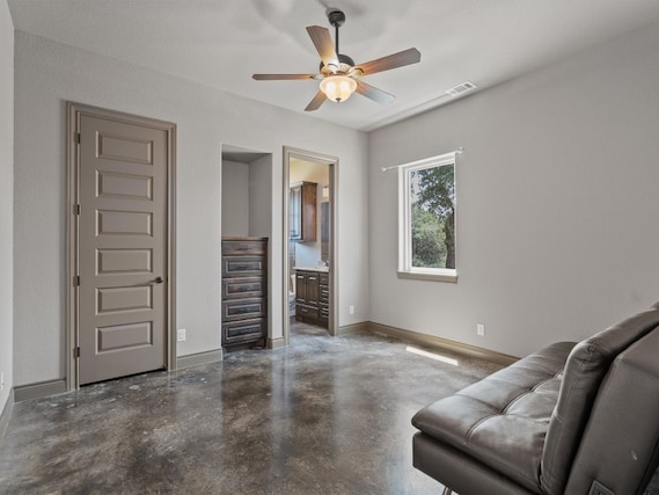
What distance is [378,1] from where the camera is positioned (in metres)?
2.55

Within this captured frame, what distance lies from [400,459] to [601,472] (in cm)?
127

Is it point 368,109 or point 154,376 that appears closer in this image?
point 154,376

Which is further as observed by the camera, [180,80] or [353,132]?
[353,132]

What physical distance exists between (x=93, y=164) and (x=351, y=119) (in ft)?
9.85

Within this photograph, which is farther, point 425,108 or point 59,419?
point 425,108

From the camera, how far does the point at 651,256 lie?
276cm

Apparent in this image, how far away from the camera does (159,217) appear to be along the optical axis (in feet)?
12.0

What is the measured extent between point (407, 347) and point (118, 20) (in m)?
4.20

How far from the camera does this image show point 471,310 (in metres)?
4.04

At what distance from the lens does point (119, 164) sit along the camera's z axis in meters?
3.45

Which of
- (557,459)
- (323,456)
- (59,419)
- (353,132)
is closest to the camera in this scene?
(557,459)

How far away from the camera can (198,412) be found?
2.78 metres

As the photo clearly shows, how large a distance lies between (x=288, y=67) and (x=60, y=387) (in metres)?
3.44

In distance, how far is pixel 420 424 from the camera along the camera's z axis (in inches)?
63.3

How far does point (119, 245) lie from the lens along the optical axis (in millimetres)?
3450

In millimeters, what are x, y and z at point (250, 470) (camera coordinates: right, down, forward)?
(-435, 1237, 2055)

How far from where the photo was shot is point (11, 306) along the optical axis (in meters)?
2.88

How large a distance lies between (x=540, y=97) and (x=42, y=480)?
4.67 metres

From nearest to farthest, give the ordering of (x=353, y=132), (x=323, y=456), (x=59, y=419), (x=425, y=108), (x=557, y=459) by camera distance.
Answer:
(x=557, y=459) < (x=323, y=456) < (x=59, y=419) < (x=425, y=108) < (x=353, y=132)

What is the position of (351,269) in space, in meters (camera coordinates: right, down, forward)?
(0.32, 0.31, 5.20)

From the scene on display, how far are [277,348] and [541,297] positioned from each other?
9.63 feet

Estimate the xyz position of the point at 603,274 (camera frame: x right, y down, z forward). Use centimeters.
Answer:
(233, 23, 303)
